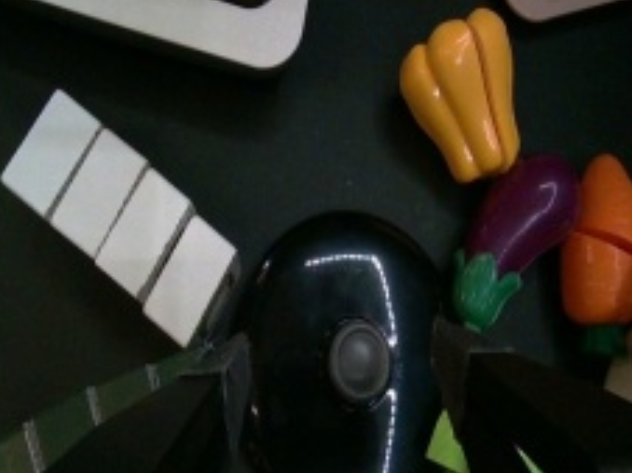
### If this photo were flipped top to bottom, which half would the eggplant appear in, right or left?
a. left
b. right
b. right

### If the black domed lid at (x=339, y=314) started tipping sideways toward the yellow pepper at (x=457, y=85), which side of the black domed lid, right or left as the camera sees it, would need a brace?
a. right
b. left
a. right

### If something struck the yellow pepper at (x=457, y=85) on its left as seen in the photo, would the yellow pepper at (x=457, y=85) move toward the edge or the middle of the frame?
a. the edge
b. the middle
a. the edge

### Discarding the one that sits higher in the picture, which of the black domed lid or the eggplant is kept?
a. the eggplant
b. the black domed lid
b. the black domed lid

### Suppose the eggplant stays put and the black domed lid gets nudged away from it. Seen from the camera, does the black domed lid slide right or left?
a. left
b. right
a. left

